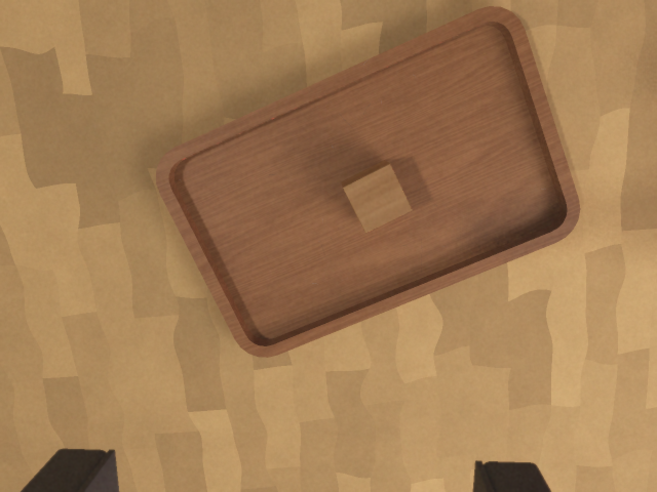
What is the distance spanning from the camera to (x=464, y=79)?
0.292 metres

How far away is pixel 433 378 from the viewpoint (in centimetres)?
34.0

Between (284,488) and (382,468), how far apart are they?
7.2 centimetres

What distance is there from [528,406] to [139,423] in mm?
271

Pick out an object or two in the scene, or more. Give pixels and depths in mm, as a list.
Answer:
- cube (376, 196): 278 mm
- tray (443, 155): 302 mm

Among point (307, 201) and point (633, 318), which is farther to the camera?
point (633, 318)

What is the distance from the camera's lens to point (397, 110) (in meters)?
0.296

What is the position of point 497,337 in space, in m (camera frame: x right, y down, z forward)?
(0.113, 0.061, 0.333)

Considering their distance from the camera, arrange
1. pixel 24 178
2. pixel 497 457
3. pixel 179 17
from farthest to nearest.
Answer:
pixel 497 457, pixel 24 178, pixel 179 17

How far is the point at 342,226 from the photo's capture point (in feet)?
1.024

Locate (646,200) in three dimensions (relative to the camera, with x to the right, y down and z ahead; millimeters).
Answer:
(199, -29, 312)

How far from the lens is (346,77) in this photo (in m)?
0.281

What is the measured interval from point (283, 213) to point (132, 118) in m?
0.107

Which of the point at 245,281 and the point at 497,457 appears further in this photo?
the point at 497,457

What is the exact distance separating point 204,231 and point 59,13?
14.9 cm

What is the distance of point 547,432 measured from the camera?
35.0 cm

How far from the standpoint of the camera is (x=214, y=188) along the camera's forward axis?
1.006ft

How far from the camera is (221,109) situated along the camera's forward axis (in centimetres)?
29.9
